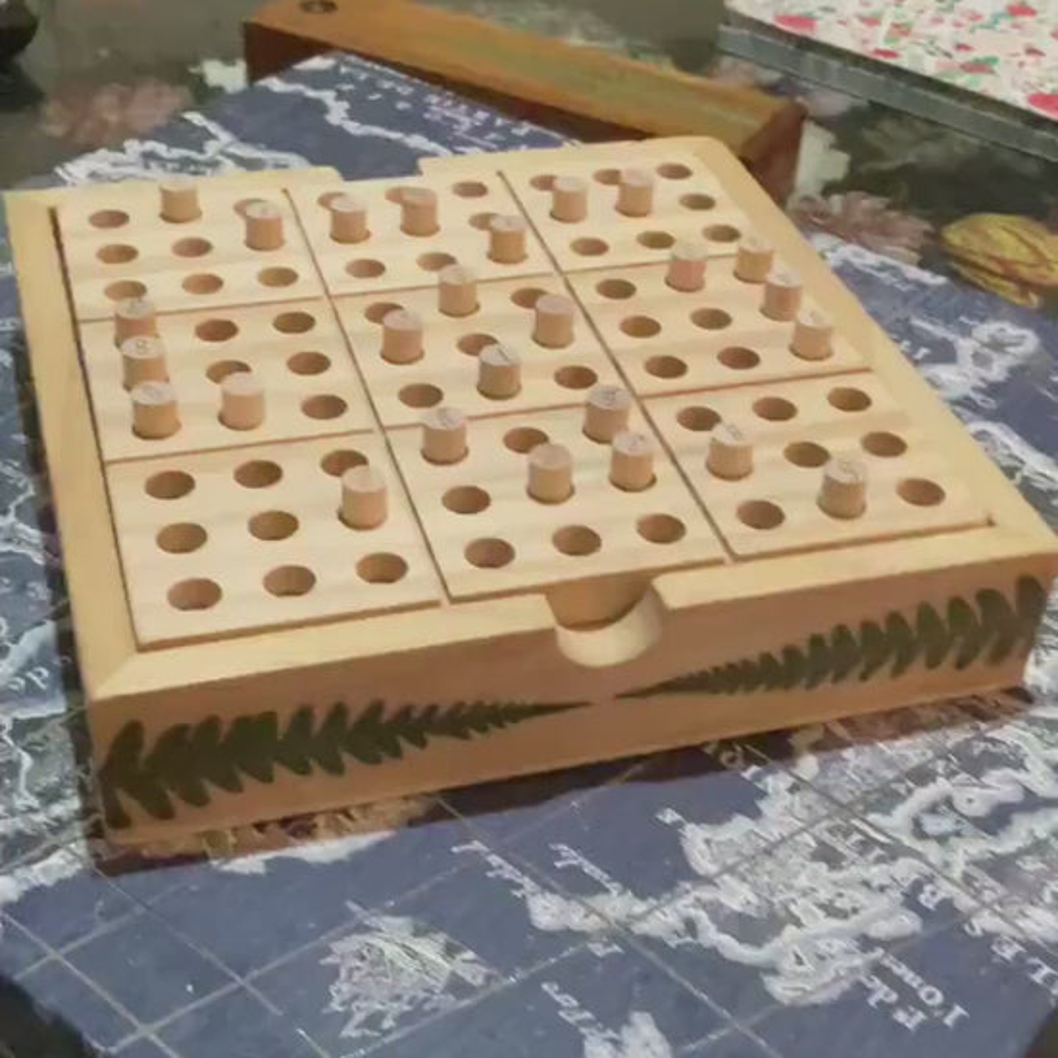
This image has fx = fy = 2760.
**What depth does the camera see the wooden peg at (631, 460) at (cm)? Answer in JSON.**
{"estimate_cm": 58.2}

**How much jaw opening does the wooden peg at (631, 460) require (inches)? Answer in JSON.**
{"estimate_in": 0.4}

